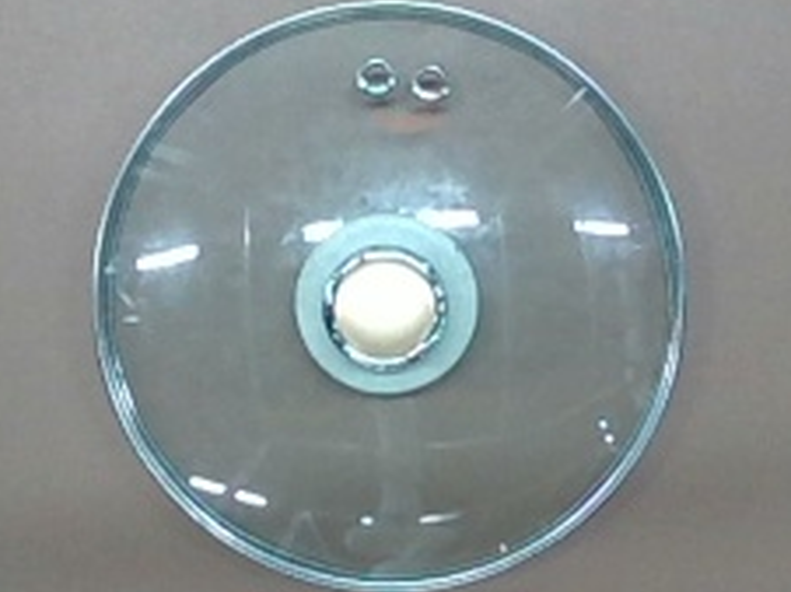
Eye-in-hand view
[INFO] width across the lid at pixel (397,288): 23.5cm
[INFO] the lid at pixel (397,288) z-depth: 49.8cm
